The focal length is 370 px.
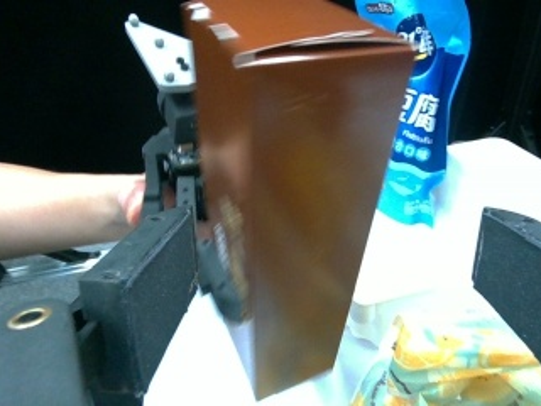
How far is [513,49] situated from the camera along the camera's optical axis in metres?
1.32

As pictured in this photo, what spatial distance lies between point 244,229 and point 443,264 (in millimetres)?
327

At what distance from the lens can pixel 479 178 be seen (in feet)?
1.73

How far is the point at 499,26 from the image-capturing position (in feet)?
4.17

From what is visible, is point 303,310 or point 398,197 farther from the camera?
point 398,197

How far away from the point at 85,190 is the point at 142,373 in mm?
311

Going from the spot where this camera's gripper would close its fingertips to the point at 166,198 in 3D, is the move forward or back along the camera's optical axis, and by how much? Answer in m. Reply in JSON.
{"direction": "forward", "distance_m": 0.110}

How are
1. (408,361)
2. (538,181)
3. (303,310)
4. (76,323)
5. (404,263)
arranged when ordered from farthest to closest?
(538,181)
(404,263)
(408,361)
(303,310)
(76,323)

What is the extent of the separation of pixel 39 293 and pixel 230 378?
147.2cm

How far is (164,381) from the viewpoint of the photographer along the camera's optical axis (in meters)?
0.32

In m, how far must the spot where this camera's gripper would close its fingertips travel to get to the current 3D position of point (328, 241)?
0.02

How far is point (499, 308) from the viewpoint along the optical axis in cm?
8.3

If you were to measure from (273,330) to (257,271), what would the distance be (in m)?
0.04

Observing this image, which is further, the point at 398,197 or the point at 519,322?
the point at 398,197

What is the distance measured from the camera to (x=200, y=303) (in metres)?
0.39

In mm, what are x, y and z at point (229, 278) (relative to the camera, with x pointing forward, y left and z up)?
(159, 17, -32)

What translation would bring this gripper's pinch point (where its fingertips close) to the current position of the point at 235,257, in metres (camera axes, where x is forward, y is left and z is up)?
(0.030, 0.031, -0.014)

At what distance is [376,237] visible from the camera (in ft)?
1.41

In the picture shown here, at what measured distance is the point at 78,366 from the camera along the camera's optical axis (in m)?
0.05

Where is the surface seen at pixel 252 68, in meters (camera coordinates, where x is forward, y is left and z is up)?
(0.088, 0.004, 0.032)

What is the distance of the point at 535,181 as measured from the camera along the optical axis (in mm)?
506

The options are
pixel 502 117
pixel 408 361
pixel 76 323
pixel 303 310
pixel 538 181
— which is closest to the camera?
pixel 76 323

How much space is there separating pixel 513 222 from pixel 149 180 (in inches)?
7.02

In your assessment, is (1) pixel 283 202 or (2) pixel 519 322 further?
(1) pixel 283 202

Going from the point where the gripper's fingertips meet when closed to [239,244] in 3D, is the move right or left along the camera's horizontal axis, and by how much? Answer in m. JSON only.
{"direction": "left", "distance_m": 0.029}

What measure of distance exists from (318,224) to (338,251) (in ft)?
0.06

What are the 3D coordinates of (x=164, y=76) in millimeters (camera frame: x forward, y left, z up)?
(183, 51, 61)
